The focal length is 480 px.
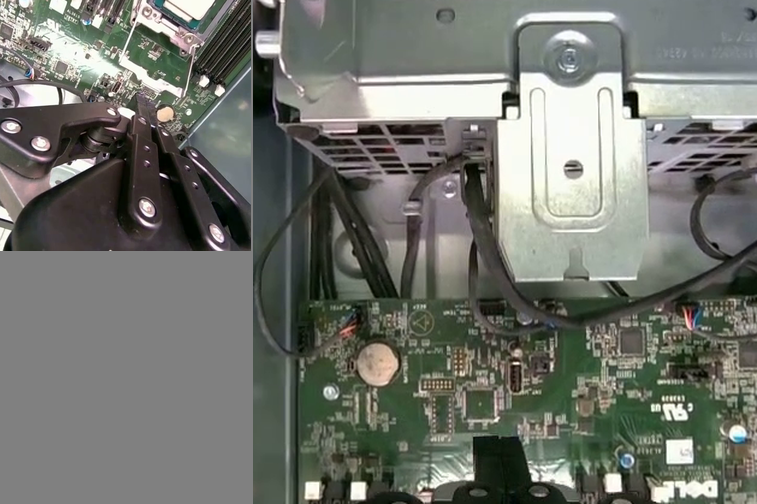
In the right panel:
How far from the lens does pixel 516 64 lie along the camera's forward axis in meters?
0.157

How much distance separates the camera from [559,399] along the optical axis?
0.763 ft

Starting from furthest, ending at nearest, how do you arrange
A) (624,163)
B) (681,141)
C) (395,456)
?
1. (395,456)
2. (681,141)
3. (624,163)

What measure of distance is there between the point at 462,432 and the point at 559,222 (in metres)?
0.127

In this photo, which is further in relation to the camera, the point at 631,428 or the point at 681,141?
the point at 631,428

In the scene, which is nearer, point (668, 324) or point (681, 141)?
point (681, 141)

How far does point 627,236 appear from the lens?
0.510 feet

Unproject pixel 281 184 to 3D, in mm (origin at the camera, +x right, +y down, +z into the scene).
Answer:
(-104, -31, 215)

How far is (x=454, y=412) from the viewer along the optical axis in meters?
0.229

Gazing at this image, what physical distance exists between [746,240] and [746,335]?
0.050m

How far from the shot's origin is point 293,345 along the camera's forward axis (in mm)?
219

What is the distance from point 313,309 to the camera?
0.226 metres

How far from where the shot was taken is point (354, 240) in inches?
9.33

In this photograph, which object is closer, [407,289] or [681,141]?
[681,141]

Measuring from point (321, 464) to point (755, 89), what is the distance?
23.9cm

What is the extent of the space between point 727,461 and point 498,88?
20.6cm

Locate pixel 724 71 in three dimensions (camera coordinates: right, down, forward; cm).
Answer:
(7.1, -5.9, 16.0)

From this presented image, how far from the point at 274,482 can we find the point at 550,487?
15.4 cm

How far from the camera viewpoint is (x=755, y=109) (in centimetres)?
16.4

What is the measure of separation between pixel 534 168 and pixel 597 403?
0.133 meters

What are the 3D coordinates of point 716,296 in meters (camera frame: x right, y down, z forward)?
(0.106, 0.022, 0.246)

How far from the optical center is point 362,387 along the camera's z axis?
0.226m

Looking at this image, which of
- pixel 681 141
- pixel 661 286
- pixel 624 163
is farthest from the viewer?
pixel 661 286
